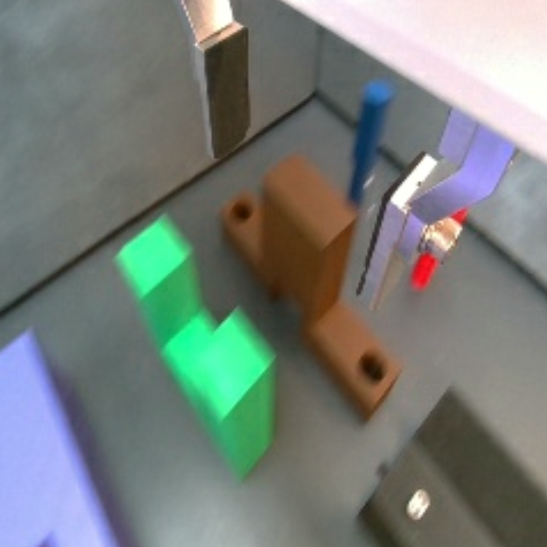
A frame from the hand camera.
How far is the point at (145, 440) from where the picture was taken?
25.7 centimeters

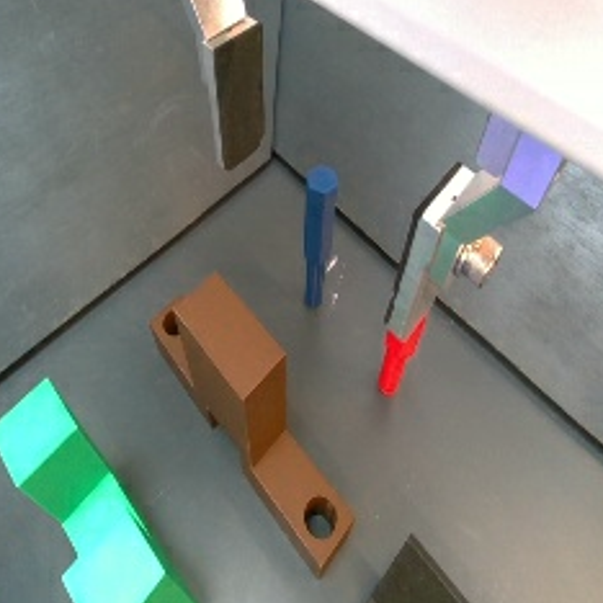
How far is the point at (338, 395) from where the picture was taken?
31.2 centimeters

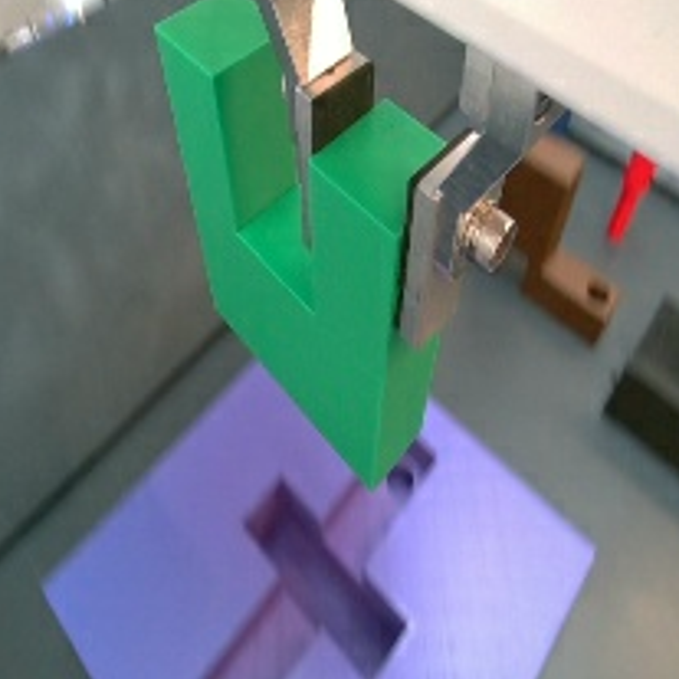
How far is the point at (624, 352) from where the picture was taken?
43.3 centimeters

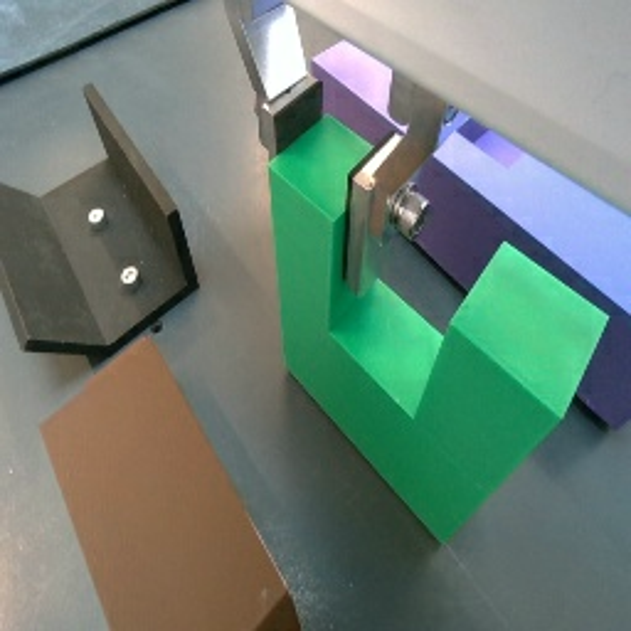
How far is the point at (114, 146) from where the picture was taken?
23.6 centimeters

